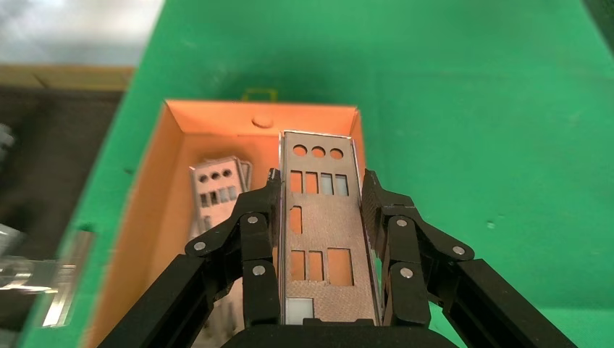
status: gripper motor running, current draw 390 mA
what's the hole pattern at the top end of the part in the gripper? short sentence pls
It has a row of three round holes.
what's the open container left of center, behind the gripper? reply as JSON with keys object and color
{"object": "box", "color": "orange"}
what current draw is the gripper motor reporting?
390 mA
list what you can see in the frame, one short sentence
A black gripper holding a metal plate with cutouts, an orange box with more metal parts in it, a green surface, and a partly visible clear and metallic item at the left edge.
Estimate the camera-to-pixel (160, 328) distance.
3.1 inches
